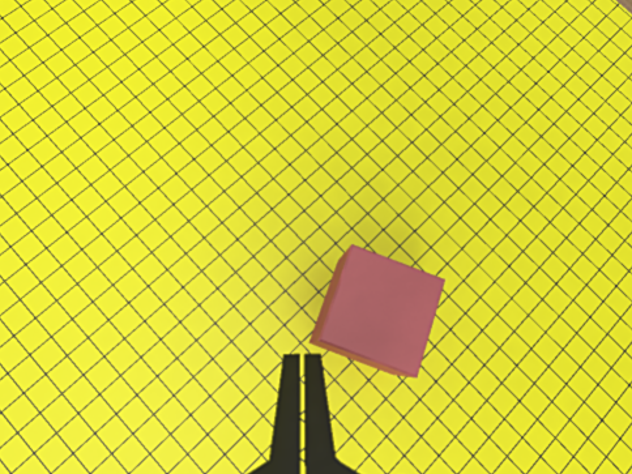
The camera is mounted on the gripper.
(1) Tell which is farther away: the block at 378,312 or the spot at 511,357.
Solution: spot at 511,357
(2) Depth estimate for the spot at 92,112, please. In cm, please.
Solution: 20.8
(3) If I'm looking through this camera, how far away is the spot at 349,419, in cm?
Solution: 19.4
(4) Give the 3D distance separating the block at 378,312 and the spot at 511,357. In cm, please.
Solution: 6.8
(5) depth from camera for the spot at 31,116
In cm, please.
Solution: 20.5
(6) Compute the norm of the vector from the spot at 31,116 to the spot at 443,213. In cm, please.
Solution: 16.8
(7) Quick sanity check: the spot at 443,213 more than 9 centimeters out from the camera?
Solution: Yes.
